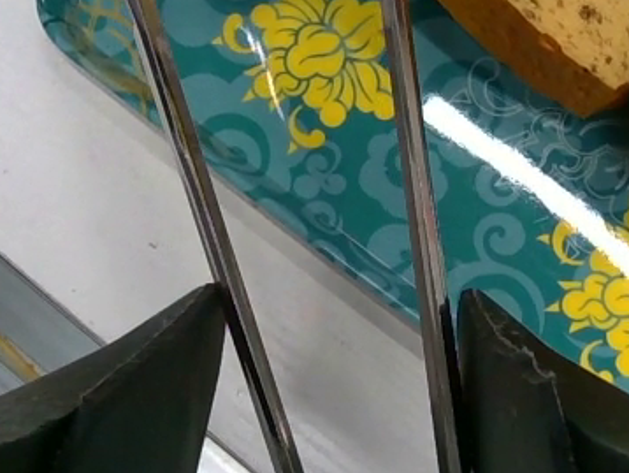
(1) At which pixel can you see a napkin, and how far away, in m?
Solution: The camera can't see the napkin from here.
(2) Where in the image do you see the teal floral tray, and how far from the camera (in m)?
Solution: (x=315, y=62), 0.228 m
